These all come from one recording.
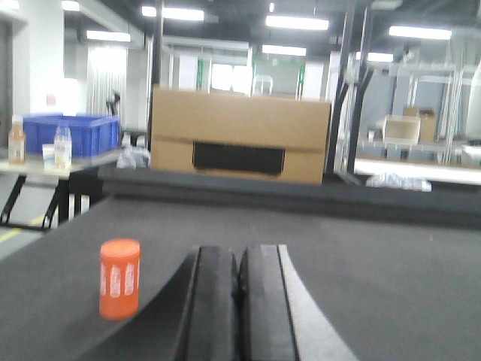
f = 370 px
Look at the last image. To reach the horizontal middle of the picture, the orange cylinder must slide right.
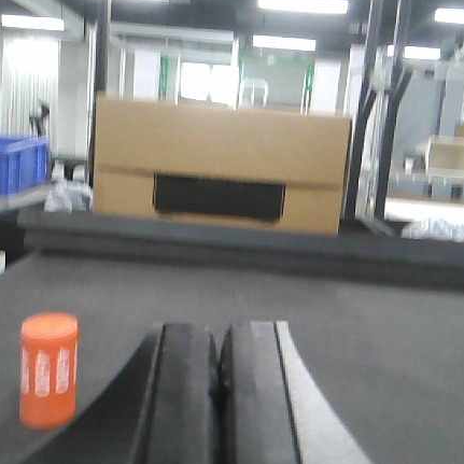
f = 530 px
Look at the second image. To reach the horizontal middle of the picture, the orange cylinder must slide right.
